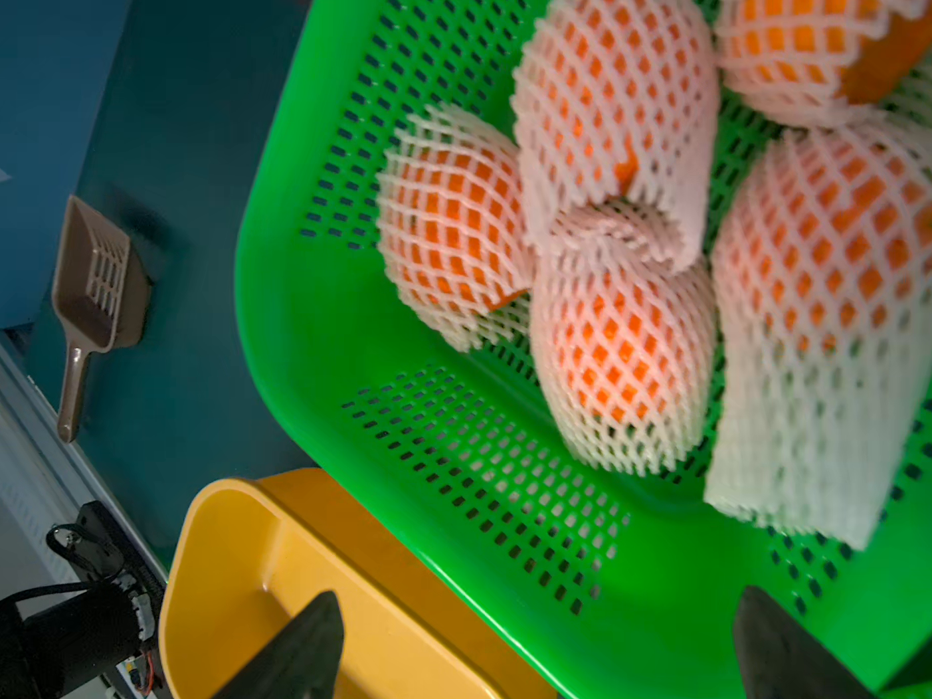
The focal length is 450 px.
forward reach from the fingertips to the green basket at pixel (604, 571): 0.06 meters
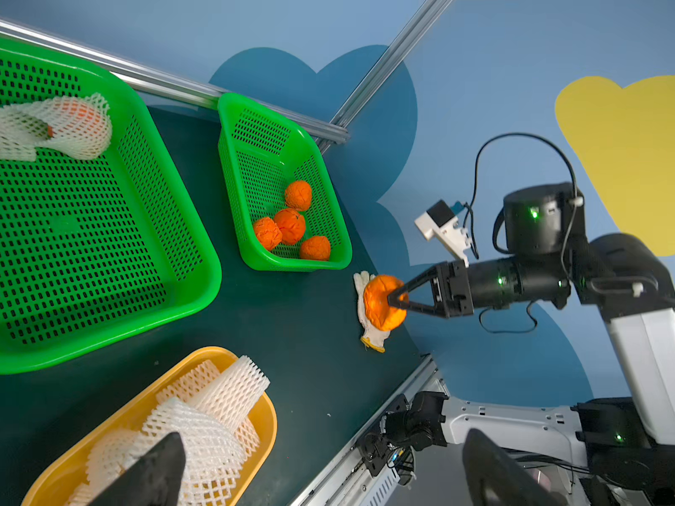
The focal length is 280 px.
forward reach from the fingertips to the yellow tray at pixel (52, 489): 0.09 meters
